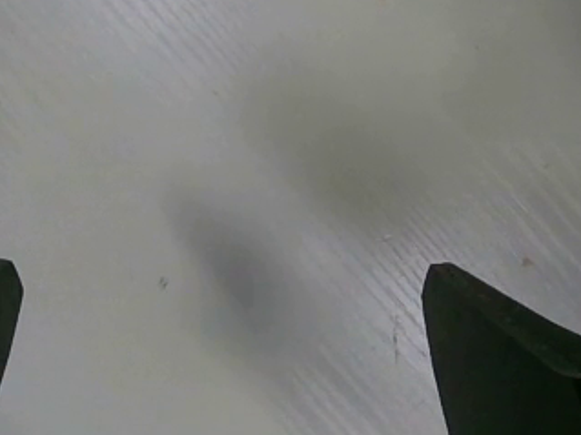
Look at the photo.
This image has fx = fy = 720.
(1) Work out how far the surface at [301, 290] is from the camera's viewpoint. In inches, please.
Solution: 8.2
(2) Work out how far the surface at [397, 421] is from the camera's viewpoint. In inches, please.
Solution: 8.7
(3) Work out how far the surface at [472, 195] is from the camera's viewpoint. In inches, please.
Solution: 7.1
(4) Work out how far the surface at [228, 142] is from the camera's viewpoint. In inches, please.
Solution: 7.5
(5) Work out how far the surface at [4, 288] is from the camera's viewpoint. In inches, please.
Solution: 5.5
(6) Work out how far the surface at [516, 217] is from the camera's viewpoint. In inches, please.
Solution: 7.1
